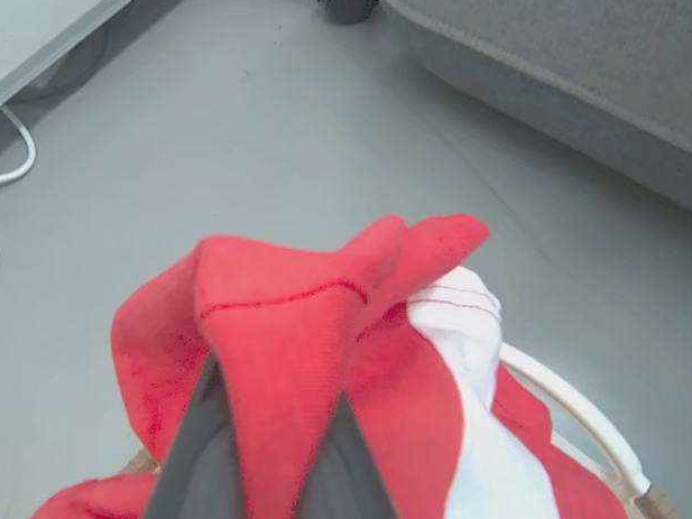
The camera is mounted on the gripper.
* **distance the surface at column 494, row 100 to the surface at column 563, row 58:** 9.7cm
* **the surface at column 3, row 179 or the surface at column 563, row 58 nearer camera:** the surface at column 563, row 58
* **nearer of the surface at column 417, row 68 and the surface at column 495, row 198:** the surface at column 495, row 198
